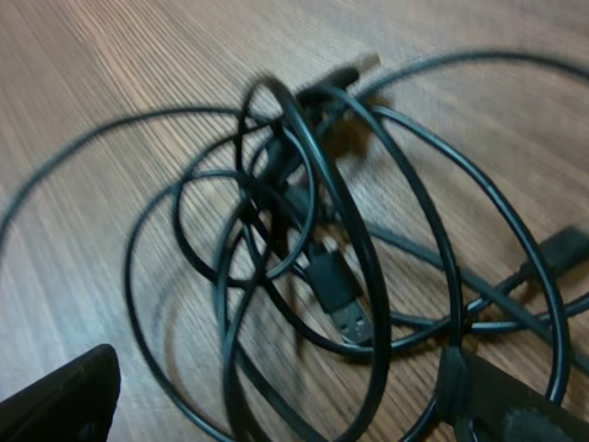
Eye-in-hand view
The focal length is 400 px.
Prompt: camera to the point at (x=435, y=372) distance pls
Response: 11.9 cm

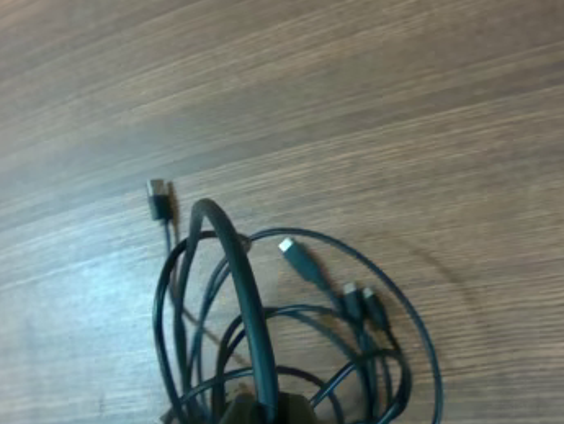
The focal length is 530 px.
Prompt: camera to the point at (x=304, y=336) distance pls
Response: 31.5 cm

